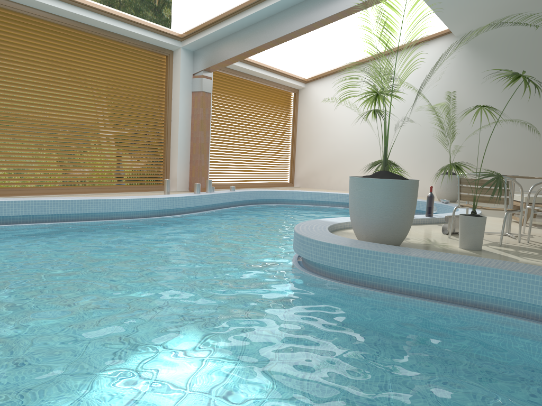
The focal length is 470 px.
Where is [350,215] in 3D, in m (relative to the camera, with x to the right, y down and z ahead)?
(0.77, 0.12, 4.56)

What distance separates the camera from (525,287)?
321 centimetres

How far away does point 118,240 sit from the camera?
5532 millimetres

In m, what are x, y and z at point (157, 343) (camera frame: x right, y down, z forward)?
(-0.61, 0.76, 2.54)

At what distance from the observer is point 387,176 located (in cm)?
440

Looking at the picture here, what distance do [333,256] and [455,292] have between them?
100 centimetres

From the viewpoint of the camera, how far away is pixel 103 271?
13.2 ft

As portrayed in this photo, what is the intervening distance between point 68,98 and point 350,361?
25.2ft

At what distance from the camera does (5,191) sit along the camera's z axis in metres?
7.34

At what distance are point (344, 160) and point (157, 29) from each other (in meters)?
6.67

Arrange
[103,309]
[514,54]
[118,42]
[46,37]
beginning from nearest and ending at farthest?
[103,309], [46,37], [118,42], [514,54]

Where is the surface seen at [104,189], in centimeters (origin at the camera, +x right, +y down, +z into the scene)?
(-315, -26, 887)

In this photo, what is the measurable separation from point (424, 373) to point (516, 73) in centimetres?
301

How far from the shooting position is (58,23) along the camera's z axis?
7842 mm

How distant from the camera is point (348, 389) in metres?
2.12

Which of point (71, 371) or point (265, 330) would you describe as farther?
point (265, 330)

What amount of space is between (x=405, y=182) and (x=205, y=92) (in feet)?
22.6

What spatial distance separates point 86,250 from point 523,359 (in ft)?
13.3

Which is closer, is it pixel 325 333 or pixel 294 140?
pixel 325 333

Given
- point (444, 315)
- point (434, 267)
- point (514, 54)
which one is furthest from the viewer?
point (514, 54)

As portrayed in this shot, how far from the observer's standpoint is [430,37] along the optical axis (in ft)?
39.8

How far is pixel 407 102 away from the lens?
41.5 feet

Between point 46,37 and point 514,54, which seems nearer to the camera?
point 46,37
